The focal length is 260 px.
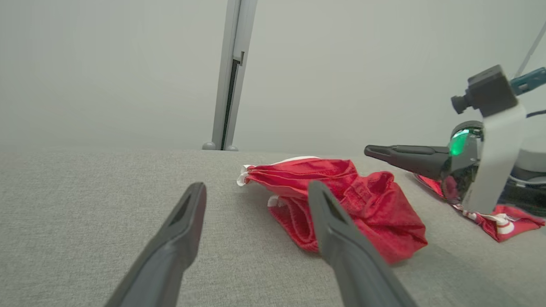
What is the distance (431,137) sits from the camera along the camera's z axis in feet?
3.255

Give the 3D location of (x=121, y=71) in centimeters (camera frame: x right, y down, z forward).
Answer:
(-35.7, -19.4, 59.7)

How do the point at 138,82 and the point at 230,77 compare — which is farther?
the point at 230,77

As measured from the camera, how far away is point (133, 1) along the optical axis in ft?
1.791

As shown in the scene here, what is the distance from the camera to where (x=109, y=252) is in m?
0.205

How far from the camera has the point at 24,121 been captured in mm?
569

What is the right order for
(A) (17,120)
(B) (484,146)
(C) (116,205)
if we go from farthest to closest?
(A) (17,120) > (C) (116,205) > (B) (484,146)

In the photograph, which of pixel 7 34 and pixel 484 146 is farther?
pixel 7 34

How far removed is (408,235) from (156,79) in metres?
0.625

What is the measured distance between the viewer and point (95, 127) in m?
0.633

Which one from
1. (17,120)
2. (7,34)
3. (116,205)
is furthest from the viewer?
(17,120)

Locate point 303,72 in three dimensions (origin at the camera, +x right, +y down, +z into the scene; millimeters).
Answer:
(82, -223, 732)

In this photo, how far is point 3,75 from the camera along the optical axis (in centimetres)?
51.7

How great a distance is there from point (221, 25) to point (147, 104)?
268 mm

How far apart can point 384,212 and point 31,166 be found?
16.24 inches

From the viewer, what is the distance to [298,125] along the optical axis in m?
0.808

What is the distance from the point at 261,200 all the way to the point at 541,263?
1.333ft

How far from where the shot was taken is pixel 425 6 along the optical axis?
739mm

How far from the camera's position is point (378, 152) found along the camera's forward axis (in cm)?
29.5

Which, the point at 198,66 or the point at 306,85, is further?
the point at 306,85

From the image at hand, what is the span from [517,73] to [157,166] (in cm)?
125.0

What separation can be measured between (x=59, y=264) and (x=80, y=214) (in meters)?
0.061

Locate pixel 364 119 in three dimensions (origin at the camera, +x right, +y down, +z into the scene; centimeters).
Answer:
(29.9, -11.1, 86.7)
